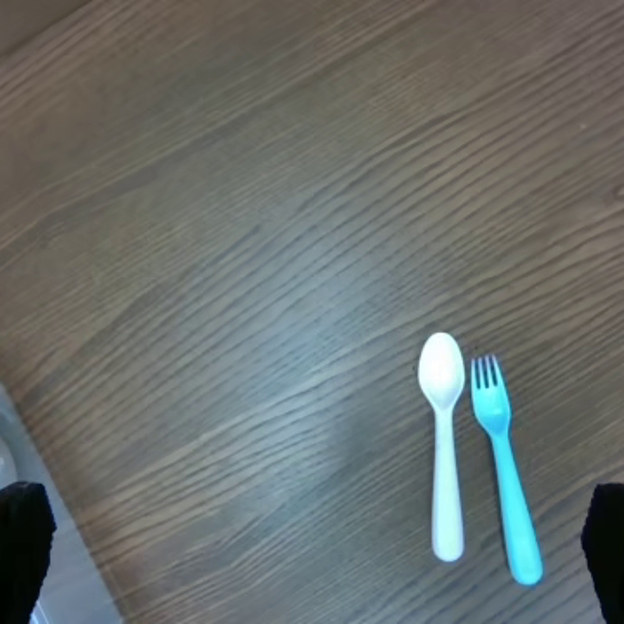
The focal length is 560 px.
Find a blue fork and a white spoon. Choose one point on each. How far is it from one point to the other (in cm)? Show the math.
Blue fork: pixel (489, 389), depth: about 40.2 cm
White spoon: pixel (442, 361), depth: about 40.4 cm
Gap in the image plane: about 3.9 cm
Depth gap = 40.4 - 40.2 = 0.2 cm
Total distance = sqrt(gap in the image plane^2 + depth gap^2) = sqrt(3.9^2 + 0.2^2) = 3.9 cm
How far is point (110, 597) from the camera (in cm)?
42.1
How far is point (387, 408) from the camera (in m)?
0.42
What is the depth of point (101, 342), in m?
0.45
